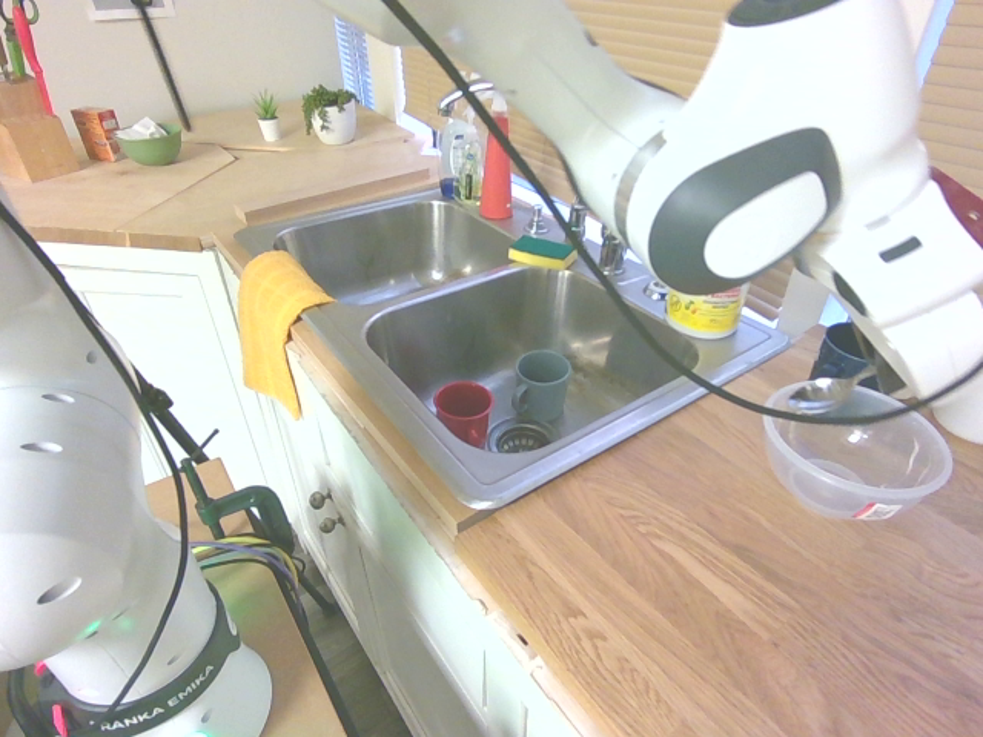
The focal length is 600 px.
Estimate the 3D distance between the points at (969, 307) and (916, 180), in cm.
7.9
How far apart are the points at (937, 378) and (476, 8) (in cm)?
33.6
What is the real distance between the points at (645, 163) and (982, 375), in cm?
24.1
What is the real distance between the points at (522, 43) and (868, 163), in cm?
20.5
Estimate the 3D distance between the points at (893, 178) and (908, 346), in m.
0.097
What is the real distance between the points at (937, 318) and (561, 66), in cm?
26.7
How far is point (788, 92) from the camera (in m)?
0.301
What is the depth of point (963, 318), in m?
0.342
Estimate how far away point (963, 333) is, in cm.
34.5
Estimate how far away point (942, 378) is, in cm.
36.2
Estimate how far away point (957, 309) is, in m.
0.343
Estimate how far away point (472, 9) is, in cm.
27.0
